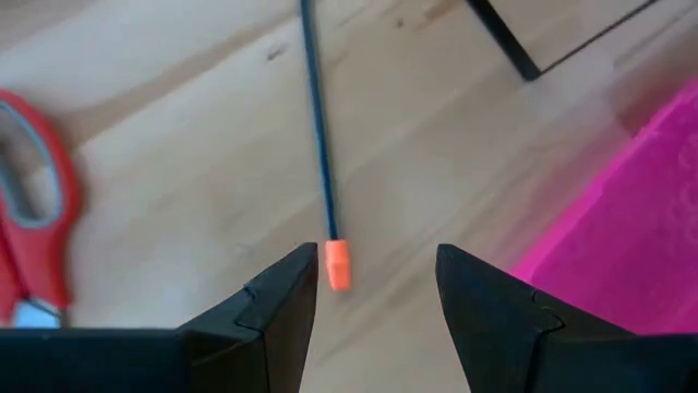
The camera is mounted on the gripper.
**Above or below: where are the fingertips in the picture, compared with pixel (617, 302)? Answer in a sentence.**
In the picture, the fingertips are above pixel (617, 302).

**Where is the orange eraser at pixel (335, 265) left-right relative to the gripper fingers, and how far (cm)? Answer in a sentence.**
That's 1.9 cm to the left.

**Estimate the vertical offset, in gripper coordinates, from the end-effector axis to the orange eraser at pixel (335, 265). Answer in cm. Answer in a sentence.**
Shift 3.8 cm down.

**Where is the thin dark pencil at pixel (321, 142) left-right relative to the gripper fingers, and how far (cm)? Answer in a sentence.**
That's 2.7 cm to the left.

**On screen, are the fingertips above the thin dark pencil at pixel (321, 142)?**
No.

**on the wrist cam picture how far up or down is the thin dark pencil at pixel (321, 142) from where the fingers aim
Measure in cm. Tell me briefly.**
Estimate: 2.0 cm up.

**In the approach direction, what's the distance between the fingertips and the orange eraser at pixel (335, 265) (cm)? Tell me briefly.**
6.3 cm.

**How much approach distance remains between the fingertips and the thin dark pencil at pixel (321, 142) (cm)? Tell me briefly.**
The thin dark pencil at pixel (321, 142): 9.0 cm.

